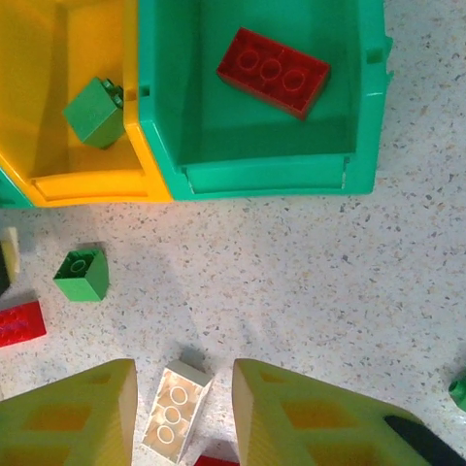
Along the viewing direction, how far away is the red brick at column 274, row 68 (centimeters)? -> 23.9 centimeters
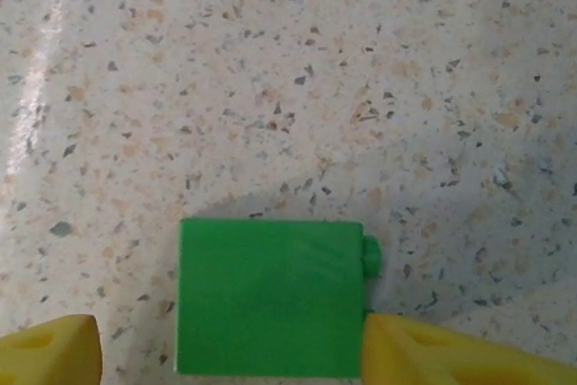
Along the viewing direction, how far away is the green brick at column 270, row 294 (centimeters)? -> 10.3 centimeters
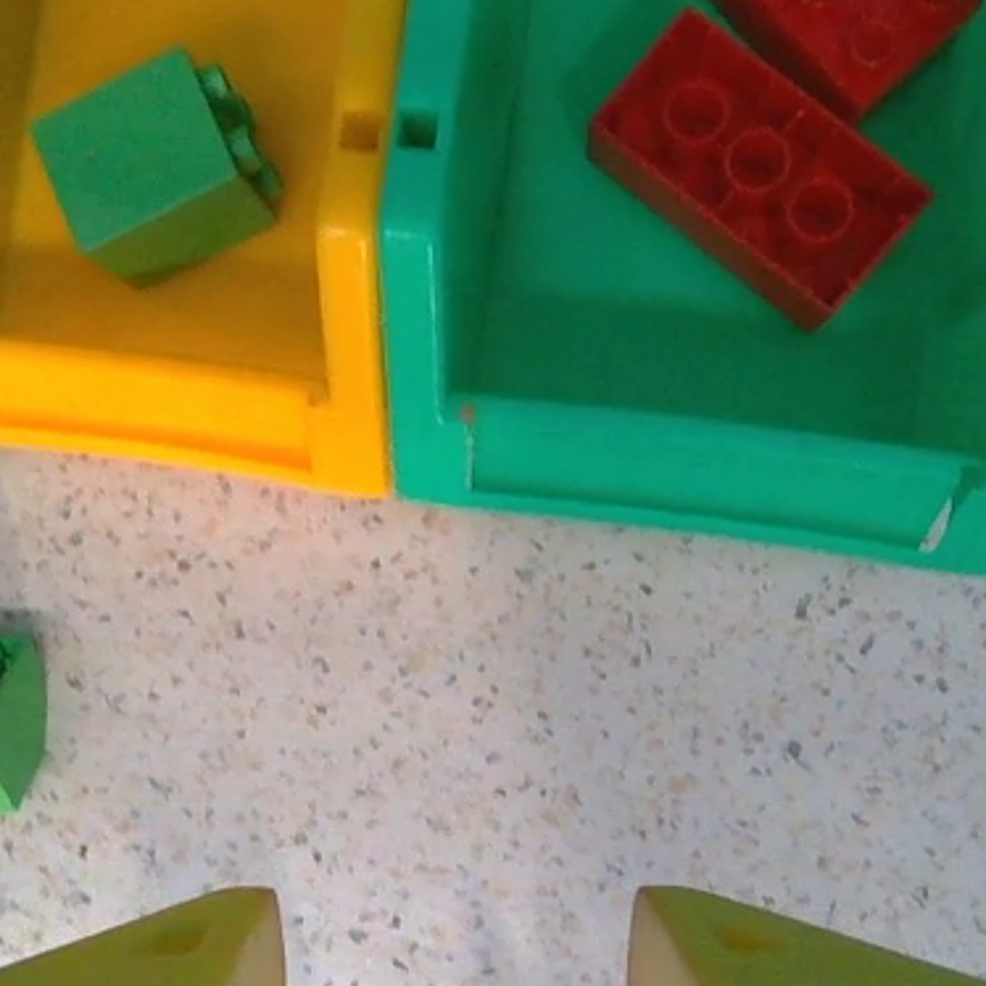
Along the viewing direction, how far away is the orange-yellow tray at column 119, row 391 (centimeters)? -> 20.7 centimeters
